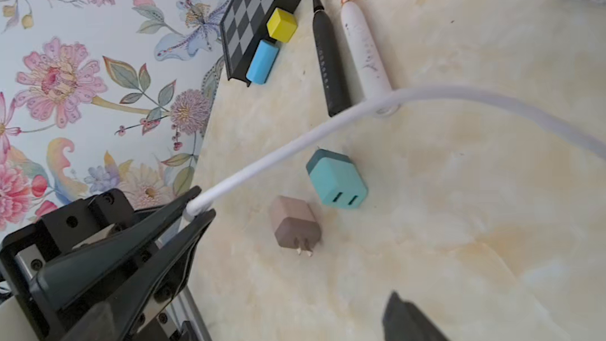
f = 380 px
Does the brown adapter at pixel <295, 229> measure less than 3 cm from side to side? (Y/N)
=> N
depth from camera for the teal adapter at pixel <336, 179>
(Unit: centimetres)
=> About 32.5 cm.
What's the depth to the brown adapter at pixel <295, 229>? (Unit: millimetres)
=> It's 366 mm away.
